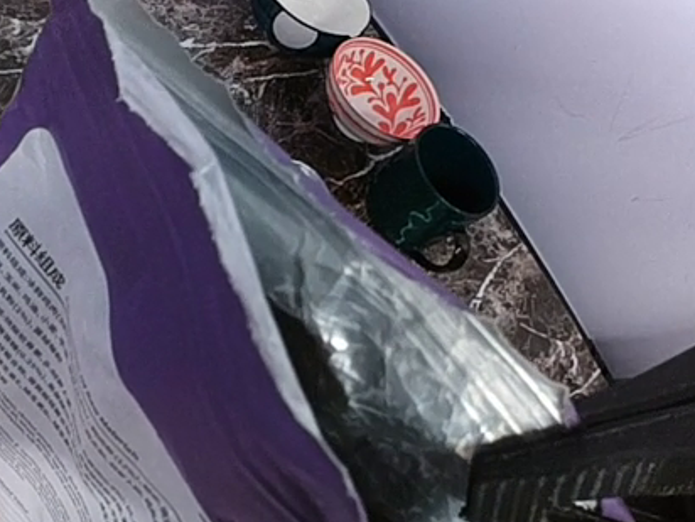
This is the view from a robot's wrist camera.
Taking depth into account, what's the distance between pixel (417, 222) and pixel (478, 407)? About 0.38 m.
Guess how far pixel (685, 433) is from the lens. Close to 0.08 m.
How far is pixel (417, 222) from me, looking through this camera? The depth is 0.47 m.
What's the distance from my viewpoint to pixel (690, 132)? 0.50 m.
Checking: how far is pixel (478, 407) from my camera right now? I'd estimate 0.10 m.
